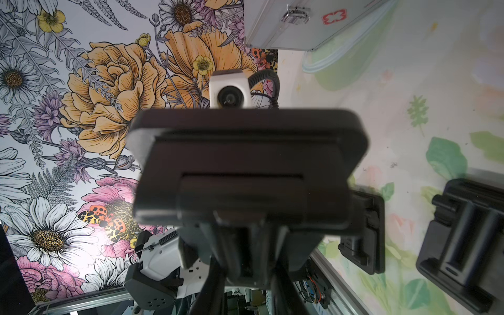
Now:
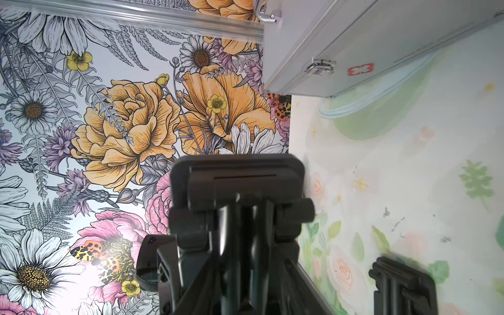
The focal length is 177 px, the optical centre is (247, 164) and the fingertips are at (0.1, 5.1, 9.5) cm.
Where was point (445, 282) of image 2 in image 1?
[390, 198]
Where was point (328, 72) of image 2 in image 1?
[303, 20]
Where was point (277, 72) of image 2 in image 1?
[256, 23]
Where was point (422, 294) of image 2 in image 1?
[373, 210]
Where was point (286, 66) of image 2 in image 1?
[263, 16]
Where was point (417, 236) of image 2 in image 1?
[374, 167]
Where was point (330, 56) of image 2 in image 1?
[303, 2]
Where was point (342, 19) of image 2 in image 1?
out of view
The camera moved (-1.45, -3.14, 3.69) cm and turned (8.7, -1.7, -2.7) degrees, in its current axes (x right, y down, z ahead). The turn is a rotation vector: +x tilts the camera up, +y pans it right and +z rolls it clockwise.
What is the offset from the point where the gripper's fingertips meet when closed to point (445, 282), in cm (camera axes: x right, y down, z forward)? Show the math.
Same point in image 1: (390, 198)
Lens distortion: small, but non-square pixels can throw off triangulation
Depth by eye ≈ 20.0 cm
Right of the camera ≈ 22.5 cm
Down from the camera ≈ 12.5 cm
From the fingertips = (right, down, depth) - fingertips = (22.5, 12.5, 20.0) - (0.1, 5.1, 9.5) = (22.4, 7.4, 10.5) cm
Would closing now pinch that exact spot? no
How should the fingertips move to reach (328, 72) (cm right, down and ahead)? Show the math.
Same point in image 1: (303, 20)
Lens distortion: small
With the camera's turn undone = (303, 20) rotated by (-8.7, 1.7, 2.7) degrees = (308, 61)
Parallax in x = 308 - 328 = -20 px
Pixels from centre = 308 - 247 = 61 px
Depth = (focal length · move right - pixels from centre · move ahead) / parallax = (177 · (-1.45) - 61 · 3.69) / (-20) = (-256.65 - 225.09) / (-20) = -481.74 / (-20) = 24.1 cm
Right of the camera ≈ 11.1 cm
Down from the camera ≈ -11.7 cm
From the fingertips = (right, down, depth) - fingertips = (11.1, -11.7, 24.1) - (0.1, 5.1, 9.5) = (11.0, -16.8, 14.6) cm
Would closing now pinch that exact spot? no
